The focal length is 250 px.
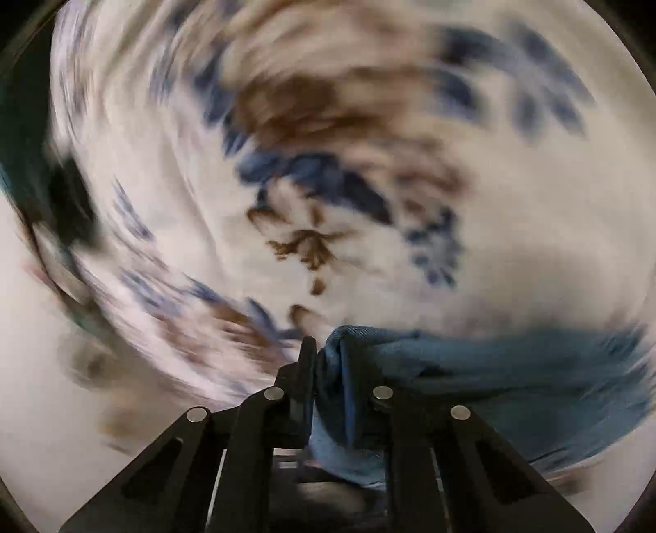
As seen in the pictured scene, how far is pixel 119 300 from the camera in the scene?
0.968ft

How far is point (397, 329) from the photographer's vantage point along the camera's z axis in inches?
5.25

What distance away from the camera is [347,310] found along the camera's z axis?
137 millimetres

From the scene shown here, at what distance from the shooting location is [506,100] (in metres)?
0.05

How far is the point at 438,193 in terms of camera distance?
0.08 m
